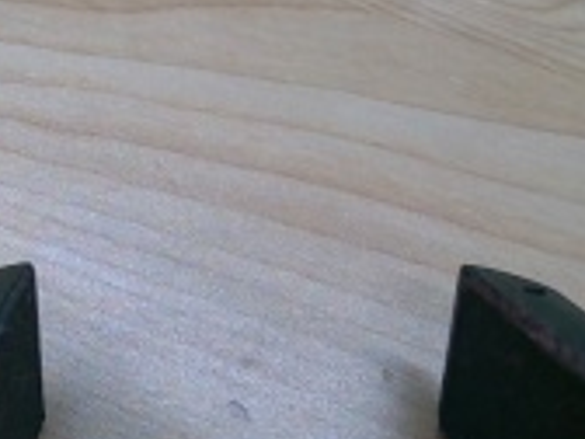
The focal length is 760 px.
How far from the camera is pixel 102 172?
0.427 ft

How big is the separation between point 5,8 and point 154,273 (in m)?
0.068

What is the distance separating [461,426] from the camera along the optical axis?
0.335 ft

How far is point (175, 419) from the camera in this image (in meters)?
0.107

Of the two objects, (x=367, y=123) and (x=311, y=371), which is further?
(x=367, y=123)

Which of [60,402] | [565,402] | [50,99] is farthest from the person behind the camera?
[50,99]

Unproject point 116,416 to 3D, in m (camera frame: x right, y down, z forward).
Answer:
(-0.026, 0.029, 0.106)

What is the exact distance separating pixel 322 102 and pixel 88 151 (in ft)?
0.143

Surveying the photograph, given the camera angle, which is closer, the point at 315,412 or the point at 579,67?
the point at 315,412

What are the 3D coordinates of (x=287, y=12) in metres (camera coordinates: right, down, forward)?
(-0.002, -0.041, 0.157)

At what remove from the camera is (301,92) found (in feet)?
0.476

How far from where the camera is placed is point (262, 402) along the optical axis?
11.0 cm

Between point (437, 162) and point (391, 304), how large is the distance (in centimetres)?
3.1

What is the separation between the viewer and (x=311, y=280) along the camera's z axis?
0.123m

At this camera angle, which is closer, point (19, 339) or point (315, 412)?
point (19, 339)

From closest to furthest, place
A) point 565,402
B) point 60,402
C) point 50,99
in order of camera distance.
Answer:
point 565,402 < point 60,402 < point 50,99

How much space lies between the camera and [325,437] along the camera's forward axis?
0.356 feet

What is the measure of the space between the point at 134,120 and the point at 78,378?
5.1cm

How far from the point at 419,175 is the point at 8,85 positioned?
3.02 inches

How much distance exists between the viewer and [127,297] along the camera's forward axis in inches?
4.61

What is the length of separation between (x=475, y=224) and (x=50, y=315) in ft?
0.235

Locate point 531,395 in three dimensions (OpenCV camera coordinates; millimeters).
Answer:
(24, 18, 81)

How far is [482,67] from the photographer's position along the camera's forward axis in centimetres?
15.4
